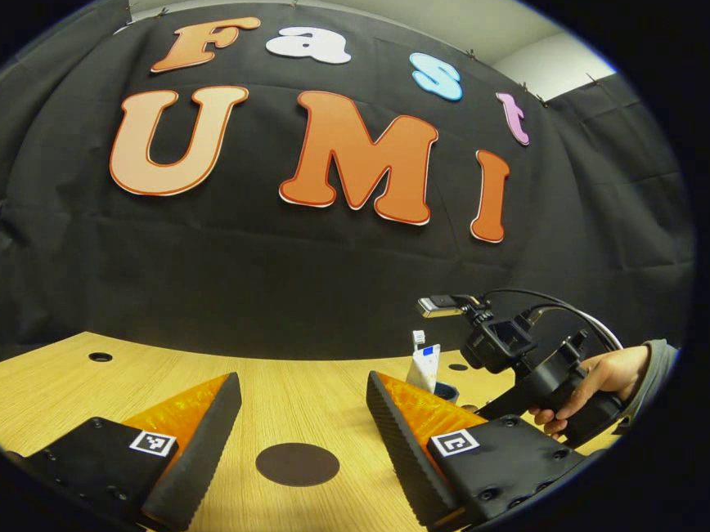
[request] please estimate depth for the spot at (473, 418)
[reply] about 8.8 cm
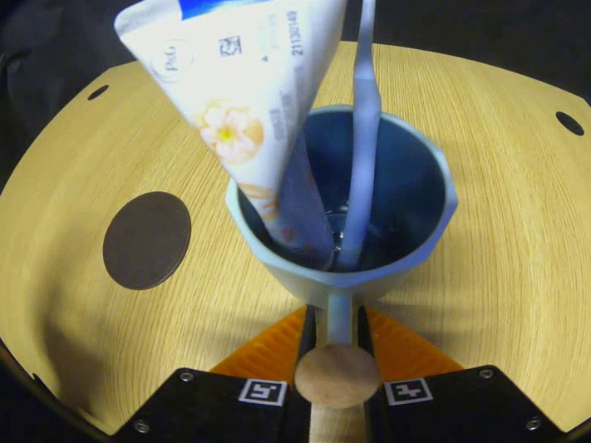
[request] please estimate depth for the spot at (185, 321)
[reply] about 14.8 cm
